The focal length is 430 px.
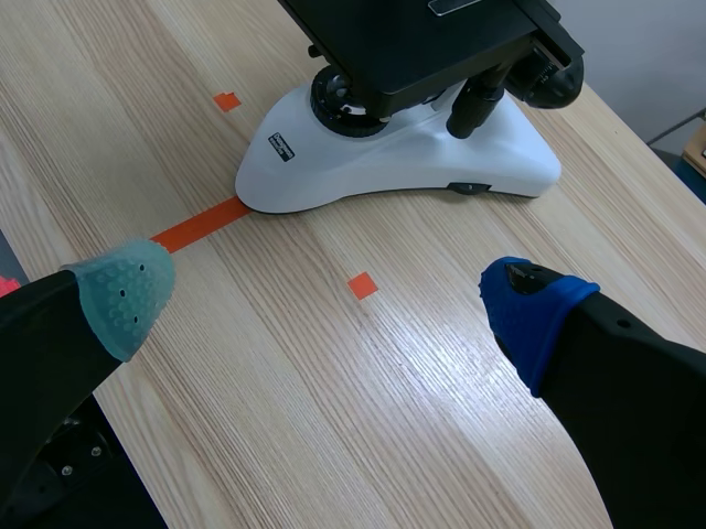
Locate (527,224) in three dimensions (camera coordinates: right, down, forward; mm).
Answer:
(165, -38, 425)

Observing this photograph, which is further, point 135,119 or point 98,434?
point 135,119

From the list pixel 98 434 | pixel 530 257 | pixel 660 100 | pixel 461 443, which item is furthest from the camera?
pixel 660 100

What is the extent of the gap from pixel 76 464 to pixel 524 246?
0.40 meters

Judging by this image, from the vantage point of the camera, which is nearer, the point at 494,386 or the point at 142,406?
the point at 142,406

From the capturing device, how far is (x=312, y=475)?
30.2 centimetres

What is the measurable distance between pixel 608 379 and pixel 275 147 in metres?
0.29

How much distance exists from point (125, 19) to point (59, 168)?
0.17m

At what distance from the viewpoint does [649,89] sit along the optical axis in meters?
1.30

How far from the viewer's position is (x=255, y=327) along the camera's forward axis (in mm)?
331

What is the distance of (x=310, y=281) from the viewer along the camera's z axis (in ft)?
1.16

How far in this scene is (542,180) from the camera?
40.8 centimetres

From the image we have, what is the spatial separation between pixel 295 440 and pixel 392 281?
147 millimetres

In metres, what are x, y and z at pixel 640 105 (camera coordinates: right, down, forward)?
(0.890, -0.499, 1.353)

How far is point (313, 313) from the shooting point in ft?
1.13

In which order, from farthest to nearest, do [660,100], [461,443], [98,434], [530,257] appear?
[660,100] > [530,257] > [461,443] > [98,434]

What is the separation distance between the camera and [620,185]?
1.549 feet

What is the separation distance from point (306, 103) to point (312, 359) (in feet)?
0.65

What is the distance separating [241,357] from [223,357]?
0.01 metres

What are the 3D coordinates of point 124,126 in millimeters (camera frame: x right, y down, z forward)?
(-204, -118, 369)

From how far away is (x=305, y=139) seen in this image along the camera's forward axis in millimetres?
326

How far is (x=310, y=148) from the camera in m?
0.33

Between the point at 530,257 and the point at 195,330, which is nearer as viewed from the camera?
the point at 195,330
